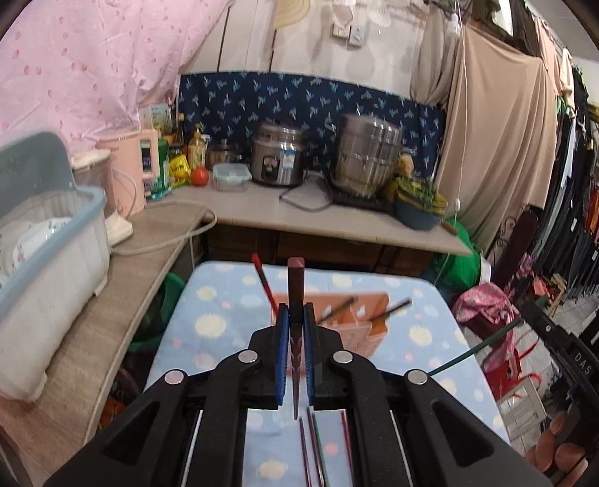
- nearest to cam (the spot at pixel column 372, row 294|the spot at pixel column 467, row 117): spot at pixel column 372, row 294
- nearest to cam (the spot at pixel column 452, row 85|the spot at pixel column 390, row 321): spot at pixel column 390, row 321
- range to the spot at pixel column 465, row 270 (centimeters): 97.0
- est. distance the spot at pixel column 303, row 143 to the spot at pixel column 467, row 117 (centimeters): 88.7
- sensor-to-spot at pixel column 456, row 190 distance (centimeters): 104.9
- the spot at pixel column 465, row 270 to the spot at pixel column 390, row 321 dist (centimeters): 76.3
